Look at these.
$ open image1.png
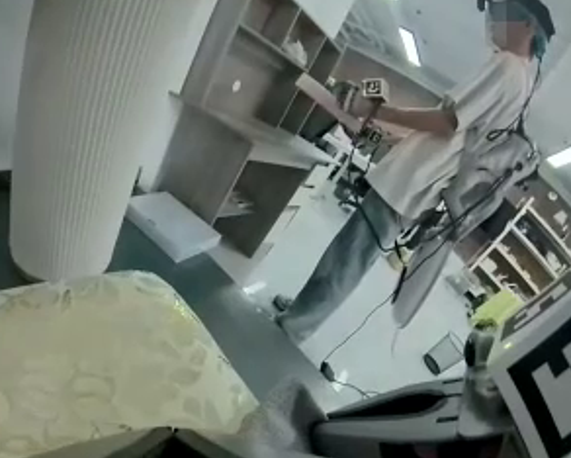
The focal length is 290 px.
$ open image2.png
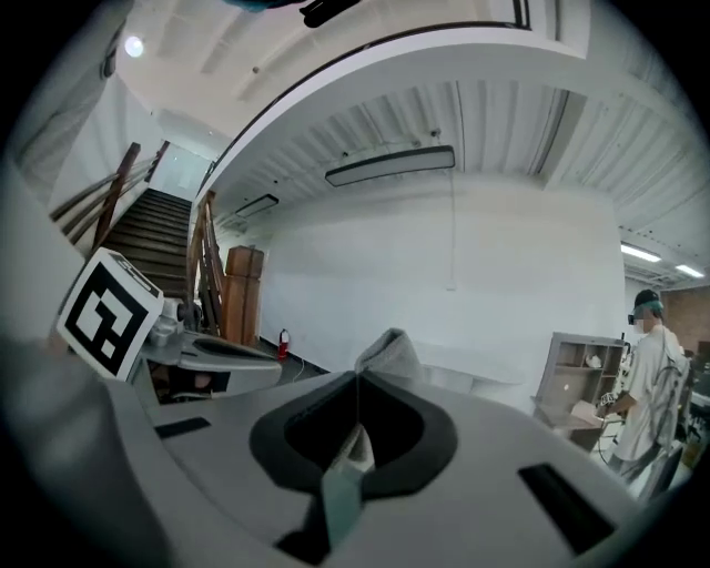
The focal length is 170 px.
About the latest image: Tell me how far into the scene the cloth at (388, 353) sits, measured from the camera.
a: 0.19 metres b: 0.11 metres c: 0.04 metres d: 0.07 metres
b
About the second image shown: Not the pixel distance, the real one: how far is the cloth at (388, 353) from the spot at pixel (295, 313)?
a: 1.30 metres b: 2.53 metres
b
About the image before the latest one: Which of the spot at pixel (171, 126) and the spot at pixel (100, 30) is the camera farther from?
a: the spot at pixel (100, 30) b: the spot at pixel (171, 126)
b
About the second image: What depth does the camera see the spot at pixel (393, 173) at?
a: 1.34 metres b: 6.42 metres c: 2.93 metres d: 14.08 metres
a
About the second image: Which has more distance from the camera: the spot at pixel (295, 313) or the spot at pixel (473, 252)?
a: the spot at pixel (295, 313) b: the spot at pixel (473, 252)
a
